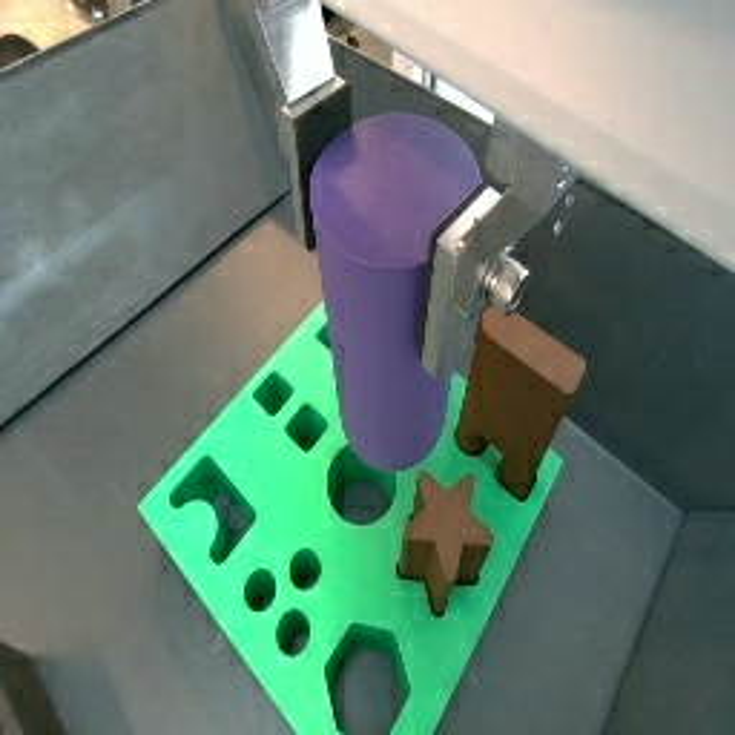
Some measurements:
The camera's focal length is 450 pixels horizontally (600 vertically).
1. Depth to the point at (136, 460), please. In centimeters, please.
40.3
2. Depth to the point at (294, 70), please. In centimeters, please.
12.5
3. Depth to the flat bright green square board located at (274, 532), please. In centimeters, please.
32.0
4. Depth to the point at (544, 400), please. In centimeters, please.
26.5
